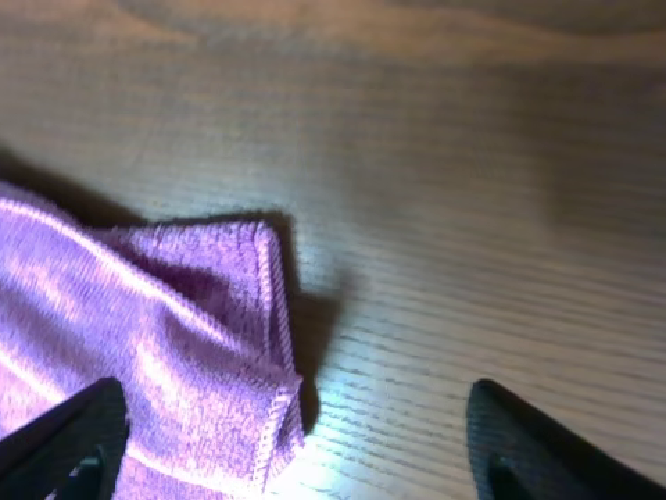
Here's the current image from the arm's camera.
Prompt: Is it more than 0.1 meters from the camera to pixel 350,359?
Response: yes

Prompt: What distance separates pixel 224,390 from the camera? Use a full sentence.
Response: The z-distance from the camera to pixel 224,390 is 0.146 meters.

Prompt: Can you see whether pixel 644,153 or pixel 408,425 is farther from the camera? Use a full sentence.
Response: As for pixel 644,153 and pixel 408,425, the farther away is pixel 408,425.

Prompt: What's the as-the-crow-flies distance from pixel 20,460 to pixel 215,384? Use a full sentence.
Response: The distance from pixel 20,460 to pixel 215,384 is 0.092 meters.

